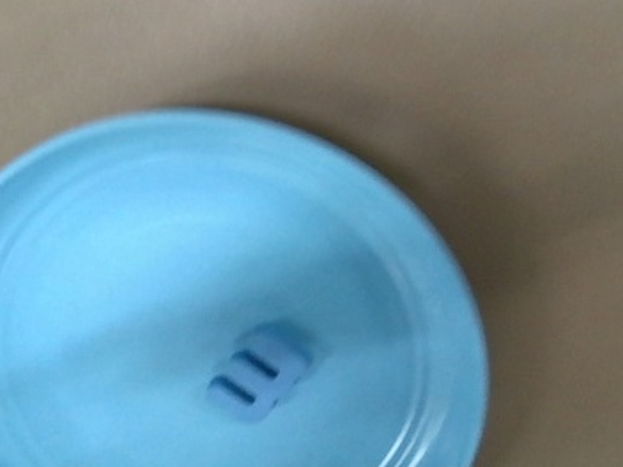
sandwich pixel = No sandwich in view
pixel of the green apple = Not in view
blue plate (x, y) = 55,280
